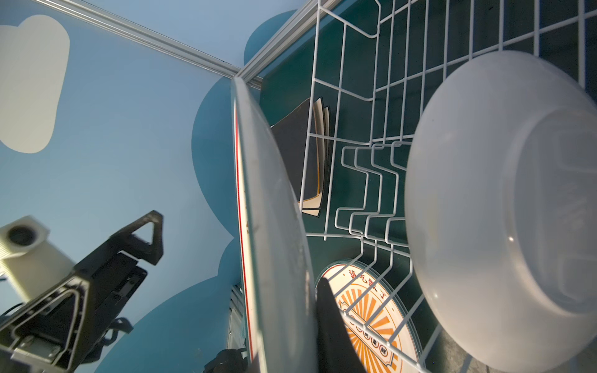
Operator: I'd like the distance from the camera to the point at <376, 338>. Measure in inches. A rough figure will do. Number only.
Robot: 8
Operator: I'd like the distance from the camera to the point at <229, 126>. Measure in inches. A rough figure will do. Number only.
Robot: 30
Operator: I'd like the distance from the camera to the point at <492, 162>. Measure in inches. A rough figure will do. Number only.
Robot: 4
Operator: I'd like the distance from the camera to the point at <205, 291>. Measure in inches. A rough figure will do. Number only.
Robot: 29
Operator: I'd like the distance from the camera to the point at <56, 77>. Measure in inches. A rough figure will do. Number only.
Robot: 21
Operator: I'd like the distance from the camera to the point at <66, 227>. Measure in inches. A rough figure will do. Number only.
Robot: 21
